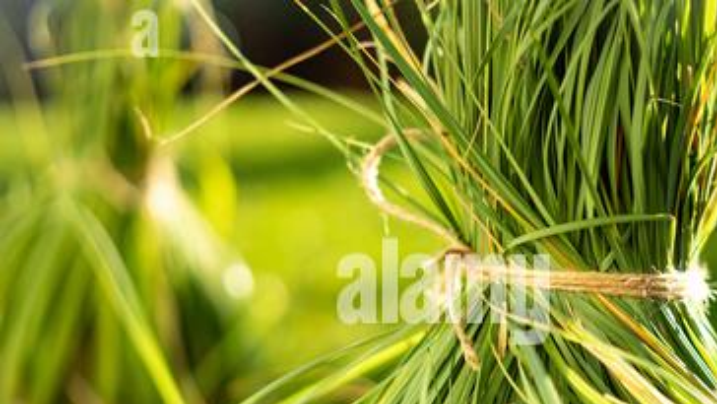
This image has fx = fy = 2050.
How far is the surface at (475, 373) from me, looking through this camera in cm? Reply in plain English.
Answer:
Measured from the camera, the surface at (475, 373) is 84.7 cm away.
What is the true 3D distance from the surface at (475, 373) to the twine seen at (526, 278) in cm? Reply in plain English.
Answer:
The surface at (475, 373) and the twine seen at (526, 278) are 4.6 cm apart.
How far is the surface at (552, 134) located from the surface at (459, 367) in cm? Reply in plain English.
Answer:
Straight-line distance, the surface at (552, 134) to the surface at (459, 367): 10.4 cm.
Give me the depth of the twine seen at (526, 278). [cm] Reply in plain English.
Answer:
In camera coordinates, the twine seen at (526, 278) has a depth of 83.5 cm.
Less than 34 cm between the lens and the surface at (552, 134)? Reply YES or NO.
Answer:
NO
